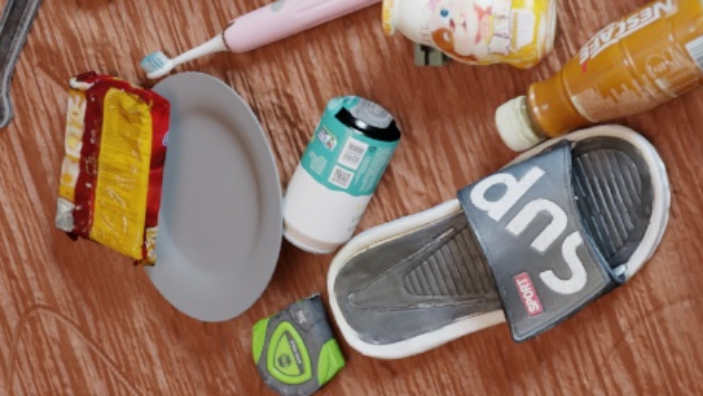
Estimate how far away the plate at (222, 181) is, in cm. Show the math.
Opposite edges: (213, 75), (203, 321)
Physical span parallel to the image plane ~ 17.6 cm
Apparent span = sqrt((213 - 203)**2 + (321 - 75)**2) = 246 px
Focal length ~ 1420 px
Distance from the camera = focal length * physical span / apparent span = 1420 * 17.6 / 246 = 101.6 cm
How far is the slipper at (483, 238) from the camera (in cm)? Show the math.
Opposite edges: (340, 337), (668, 175)
Physical span parallel to the image plane ~ 23.9 cm
Apparent span = sqrt((668 - 340)**2 + (337 - 175)**2) = 366 px
Distance from the camera = focal length * physical span / apparent span = 1420 * 23.9 / 366 = 92.7 cm
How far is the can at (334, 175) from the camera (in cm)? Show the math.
Opposite edges: (374, 101), (300, 249)
Physical span parallel to the image plane ~ 11.2 cm
Apparent span = sqrt((374 - 300)**2 + (249 - 101)**2) = 165 px
Distance from the camera = focal length * physical span / apparent span = 1420 * 11.2 / 165 = 96.4 cm
